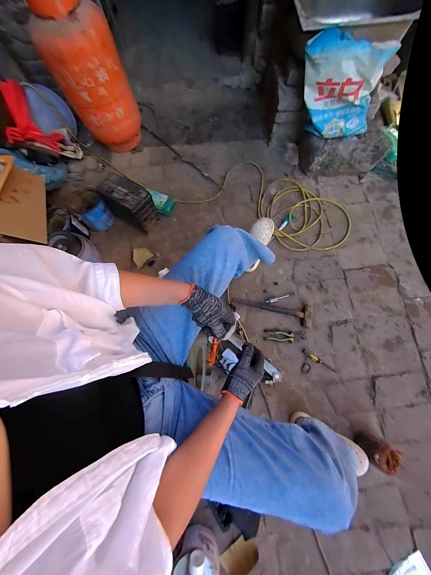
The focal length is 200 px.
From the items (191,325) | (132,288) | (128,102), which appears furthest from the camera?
(128,102)

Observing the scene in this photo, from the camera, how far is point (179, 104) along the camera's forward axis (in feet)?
4.41

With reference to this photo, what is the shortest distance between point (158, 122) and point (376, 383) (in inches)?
70.09

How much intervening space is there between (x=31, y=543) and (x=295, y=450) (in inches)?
17.16

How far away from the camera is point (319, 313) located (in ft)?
3.06

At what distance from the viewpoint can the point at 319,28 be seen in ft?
2.39

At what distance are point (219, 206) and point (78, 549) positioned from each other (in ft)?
3.82

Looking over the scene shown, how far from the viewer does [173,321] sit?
1.623 ft

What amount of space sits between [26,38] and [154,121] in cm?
75.4

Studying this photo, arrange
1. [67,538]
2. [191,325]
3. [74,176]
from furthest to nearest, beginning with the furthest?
[74,176] > [191,325] > [67,538]

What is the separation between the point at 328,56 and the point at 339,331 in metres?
1.09

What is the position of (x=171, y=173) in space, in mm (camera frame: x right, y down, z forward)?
(-265, -676, 1181)

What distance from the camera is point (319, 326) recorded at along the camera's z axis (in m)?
0.92

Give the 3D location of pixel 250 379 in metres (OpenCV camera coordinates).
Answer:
(0.077, 0.200, 0.434)

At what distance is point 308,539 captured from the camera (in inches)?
27.44

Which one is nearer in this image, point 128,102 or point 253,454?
point 253,454

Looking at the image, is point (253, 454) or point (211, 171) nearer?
point (253, 454)

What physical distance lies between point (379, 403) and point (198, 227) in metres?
1.14

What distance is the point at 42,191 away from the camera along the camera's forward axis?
90.9cm

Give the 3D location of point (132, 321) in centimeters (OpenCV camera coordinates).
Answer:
(-19.1, 7.8, 45.4)

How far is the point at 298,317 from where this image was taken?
36.25 inches

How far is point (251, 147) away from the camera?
1.19m
